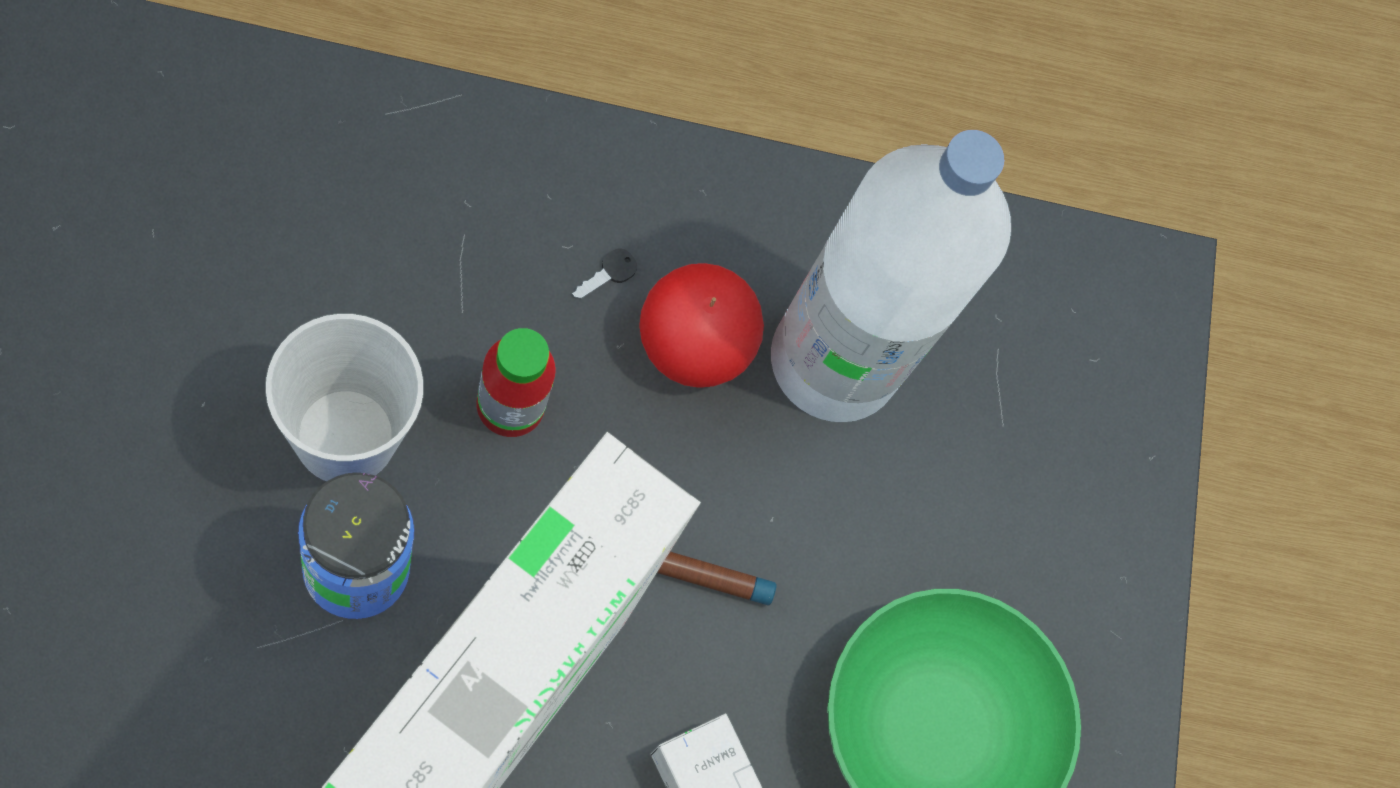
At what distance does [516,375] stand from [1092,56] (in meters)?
1.33

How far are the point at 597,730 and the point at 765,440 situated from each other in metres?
0.22

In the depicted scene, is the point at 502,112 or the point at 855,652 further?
the point at 502,112

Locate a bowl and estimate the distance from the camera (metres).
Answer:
[952,698], 1.235 metres

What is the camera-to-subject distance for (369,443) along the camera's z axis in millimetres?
1225

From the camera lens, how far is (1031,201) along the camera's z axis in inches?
53.55

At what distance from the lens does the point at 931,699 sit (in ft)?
4.04

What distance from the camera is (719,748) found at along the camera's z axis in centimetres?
116.8

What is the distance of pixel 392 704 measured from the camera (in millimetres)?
895

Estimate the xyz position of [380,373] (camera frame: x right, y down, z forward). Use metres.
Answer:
(-0.194, -0.012, 1.199)

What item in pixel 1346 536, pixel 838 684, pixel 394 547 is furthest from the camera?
pixel 1346 536

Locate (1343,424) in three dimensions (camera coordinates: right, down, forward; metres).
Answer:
(0.715, 0.034, 2.197)

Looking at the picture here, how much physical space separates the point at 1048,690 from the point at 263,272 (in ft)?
1.83

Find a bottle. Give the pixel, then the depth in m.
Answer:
(893, 276), 1.066 m

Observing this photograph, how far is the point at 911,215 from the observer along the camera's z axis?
1.04m

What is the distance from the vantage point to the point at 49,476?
3.904ft

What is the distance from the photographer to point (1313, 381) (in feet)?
7.24

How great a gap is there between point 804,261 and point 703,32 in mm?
959

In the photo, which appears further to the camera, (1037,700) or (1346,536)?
(1346,536)
